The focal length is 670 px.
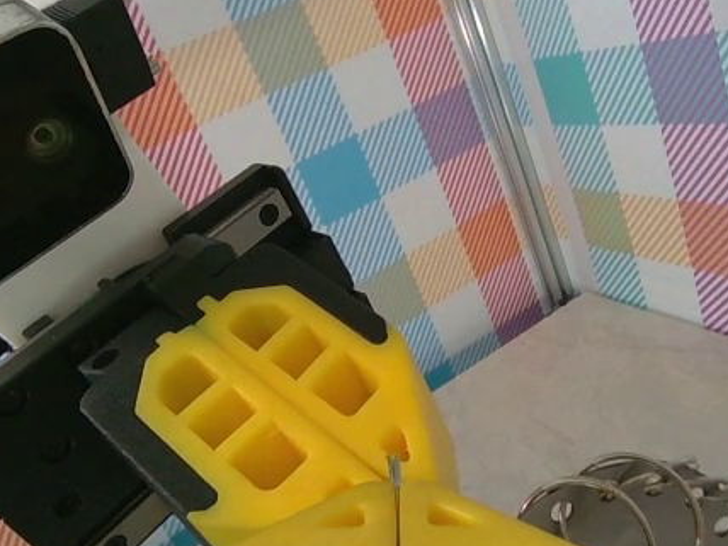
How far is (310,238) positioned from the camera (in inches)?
7.50

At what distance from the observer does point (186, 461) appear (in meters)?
0.12

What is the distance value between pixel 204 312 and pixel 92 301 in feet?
0.09

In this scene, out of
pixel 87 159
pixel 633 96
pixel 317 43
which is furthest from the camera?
pixel 317 43

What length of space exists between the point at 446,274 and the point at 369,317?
811mm

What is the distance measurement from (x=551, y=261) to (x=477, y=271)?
0.388 feet

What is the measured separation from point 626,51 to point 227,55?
43.7 cm

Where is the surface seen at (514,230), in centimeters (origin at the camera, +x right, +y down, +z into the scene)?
(22.0, -6.2, 97.0)

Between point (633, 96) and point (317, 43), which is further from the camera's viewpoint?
point (317, 43)

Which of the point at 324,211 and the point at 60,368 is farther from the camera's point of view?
the point at 324,211

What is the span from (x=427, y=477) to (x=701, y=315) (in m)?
0.77

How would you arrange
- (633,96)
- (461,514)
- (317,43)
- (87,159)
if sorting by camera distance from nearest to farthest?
(461,514) < (87,159) < (633,96) < (317,43)

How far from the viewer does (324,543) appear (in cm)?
7.4

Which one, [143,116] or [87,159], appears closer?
[87,159]

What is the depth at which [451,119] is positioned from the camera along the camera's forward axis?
89.2 cm

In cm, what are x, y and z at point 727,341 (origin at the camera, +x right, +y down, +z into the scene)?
(40.8, 7.6, 73.4)

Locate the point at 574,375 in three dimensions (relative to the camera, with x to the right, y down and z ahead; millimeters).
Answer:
(251, 122, 790)

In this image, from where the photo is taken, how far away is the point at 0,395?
0.13 meters

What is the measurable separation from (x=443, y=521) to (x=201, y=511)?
4.6 centimetres

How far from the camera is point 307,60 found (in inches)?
31.49

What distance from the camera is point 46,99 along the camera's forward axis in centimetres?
11.6

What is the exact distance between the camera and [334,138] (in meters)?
0.83

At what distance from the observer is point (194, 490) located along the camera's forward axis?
11.2 cm
